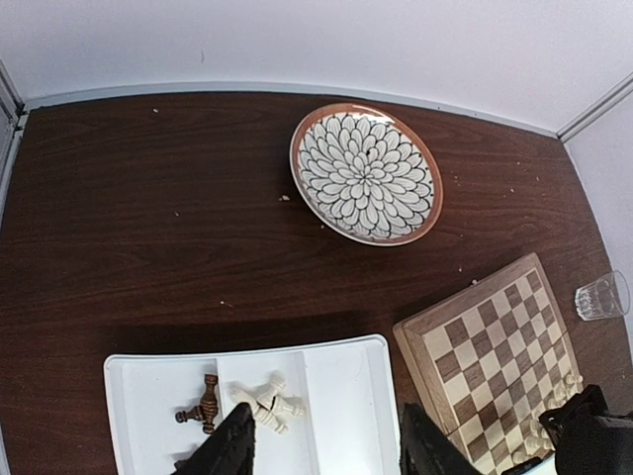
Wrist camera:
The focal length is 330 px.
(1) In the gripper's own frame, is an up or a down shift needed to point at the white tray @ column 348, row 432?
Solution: down
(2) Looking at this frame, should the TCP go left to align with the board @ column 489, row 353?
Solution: no
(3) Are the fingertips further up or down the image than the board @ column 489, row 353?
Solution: down
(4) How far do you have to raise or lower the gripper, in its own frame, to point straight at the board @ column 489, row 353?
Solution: 18.9 cm down
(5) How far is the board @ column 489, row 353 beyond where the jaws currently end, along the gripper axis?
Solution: 22.2 cm
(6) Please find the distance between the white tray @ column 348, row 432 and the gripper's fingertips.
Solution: 26.2 cm
